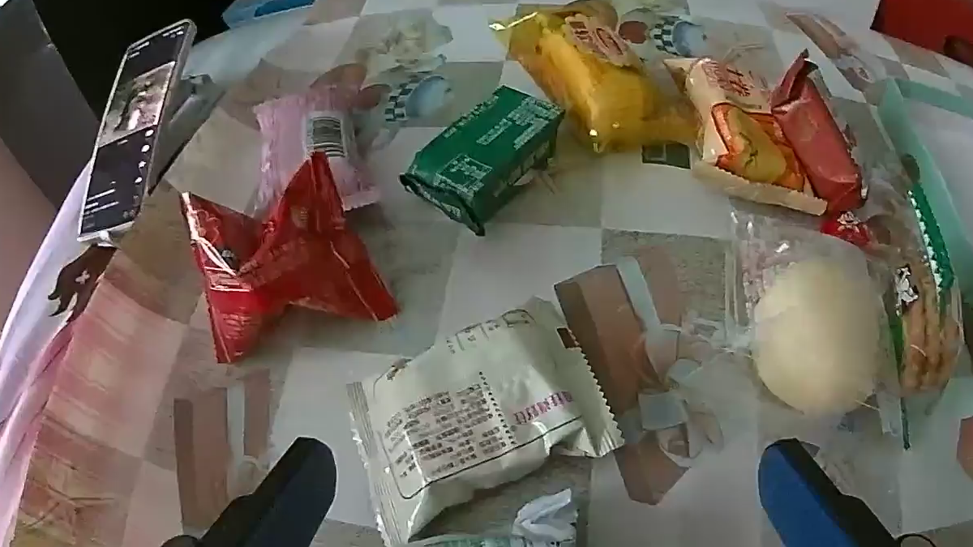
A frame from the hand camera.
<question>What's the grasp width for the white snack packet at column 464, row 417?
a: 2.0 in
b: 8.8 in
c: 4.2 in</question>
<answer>a</answer>
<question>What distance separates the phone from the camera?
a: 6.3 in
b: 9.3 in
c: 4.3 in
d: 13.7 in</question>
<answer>b</answer>
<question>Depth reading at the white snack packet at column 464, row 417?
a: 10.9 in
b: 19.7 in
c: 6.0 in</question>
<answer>c</answer>
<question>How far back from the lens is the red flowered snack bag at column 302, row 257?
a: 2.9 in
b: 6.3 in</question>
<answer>b</answer>
